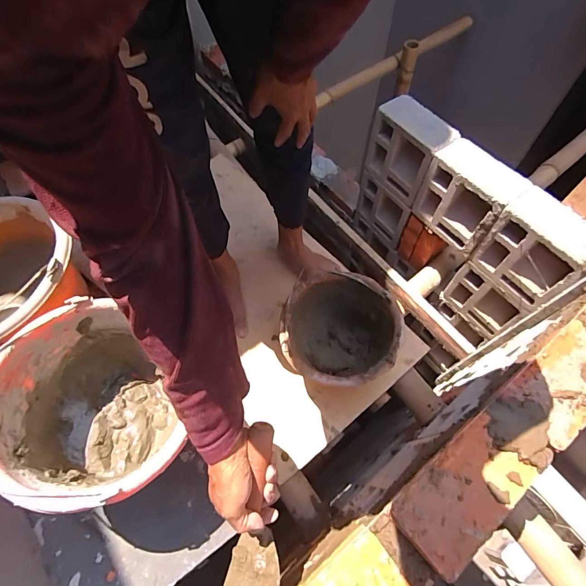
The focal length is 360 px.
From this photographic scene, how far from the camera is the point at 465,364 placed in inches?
46.22

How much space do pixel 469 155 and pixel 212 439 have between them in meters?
0.84

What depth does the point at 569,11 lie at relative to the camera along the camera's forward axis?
56.96 inches

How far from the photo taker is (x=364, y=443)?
1.60 meters

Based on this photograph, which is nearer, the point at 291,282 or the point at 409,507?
the point at 409,507

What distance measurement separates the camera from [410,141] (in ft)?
2.92

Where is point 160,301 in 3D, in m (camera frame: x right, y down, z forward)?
(-0.120, 0.008, 0.325)

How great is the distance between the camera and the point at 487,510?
0.45 metres

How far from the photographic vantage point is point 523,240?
76.5 cm

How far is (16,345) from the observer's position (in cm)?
43.5

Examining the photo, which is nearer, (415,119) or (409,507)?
(409,507)

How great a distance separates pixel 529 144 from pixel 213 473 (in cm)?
205.3

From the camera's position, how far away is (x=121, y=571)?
47.7 cm

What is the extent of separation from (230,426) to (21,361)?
276 millimetres

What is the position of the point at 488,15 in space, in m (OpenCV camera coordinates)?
(0.880, -1.249, 1.617)

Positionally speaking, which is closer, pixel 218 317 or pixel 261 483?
pixel 218 317

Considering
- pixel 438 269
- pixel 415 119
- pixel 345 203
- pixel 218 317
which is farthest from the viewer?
pixel 345 203

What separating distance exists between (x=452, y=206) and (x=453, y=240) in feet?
0.29

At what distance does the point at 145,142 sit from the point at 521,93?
1967 millimetres

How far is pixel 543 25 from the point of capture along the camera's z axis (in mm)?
1512

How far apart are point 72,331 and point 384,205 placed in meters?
0.90

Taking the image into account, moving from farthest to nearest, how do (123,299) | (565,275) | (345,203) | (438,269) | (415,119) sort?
1. (345,203)
2. (438,269)
3. (415,119)
4. (565,275)
5. (123,299)

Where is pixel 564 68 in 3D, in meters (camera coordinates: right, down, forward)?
(1.147, -0.949, 1.522)
